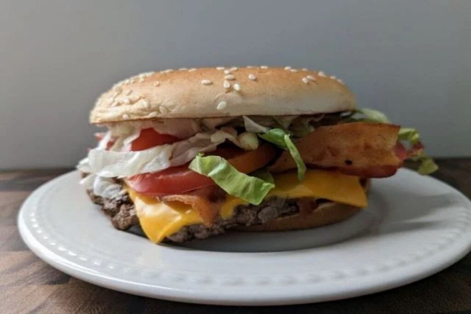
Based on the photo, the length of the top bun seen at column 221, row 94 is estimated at 0.107 metres.
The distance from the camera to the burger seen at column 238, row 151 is 0.324 metres.
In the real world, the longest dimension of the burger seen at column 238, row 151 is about 0.147 metres.
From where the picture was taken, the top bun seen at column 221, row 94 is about 0.314 metres away.
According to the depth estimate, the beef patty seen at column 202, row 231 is 0.307 metres from the camera.
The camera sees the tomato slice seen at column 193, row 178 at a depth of 0.312 metres.
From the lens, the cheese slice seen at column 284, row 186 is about 0.325 metres away.
